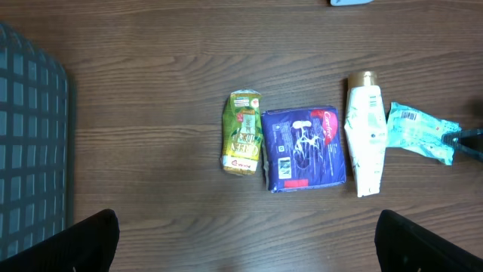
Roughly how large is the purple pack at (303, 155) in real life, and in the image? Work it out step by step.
True span ≈ 12.5 cm
Opposite edges: (299, 108), (306, 189)
Span in pixels = √((306 - 299)² + (189 - 108)²) = 81 px
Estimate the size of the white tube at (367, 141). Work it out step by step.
True span ≈ 20.6 cm
Opposite edges: (357, 72), (375, 193)
Span in pixels = √((375 - 357)² + (193 - 72)²) = 122 px
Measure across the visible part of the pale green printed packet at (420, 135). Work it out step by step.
True span ≈ 7.1 cm
Opposite edges: (416, 152), (427, 114)
Span in pixels = √((427 - 416)² + (152 - 114)²) = 40 px
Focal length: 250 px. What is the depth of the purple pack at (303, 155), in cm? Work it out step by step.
Depth = focal length · true span / span in pixels = 250 · 12.5 / 81 = 38.6 cm
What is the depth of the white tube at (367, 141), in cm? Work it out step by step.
Depth = focal length · true span / span in pixels = 250 · 20.6 / 122 = 42.2 cm
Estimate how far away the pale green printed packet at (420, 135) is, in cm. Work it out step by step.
Depth = focal length · true span / span in pixels = 250 · 7.1 / 40 = 44.4 cm
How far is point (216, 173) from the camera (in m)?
0.429
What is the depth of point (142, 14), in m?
0.436
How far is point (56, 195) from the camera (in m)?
0.354
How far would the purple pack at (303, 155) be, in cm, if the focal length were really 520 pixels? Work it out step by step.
Depth = focal length · true span / span in pixels = 520 · 12.5 / 81 = 80.2 cm
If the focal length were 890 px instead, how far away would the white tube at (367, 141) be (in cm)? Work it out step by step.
Depth = focal length · true span / span in pixels = 890 · 20.6 / 122 = 150.3 cm
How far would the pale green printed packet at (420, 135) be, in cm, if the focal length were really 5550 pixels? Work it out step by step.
Depth = focal length · true span / span in pixels = 5550 · 7.1 / 40 = 985.1 cm
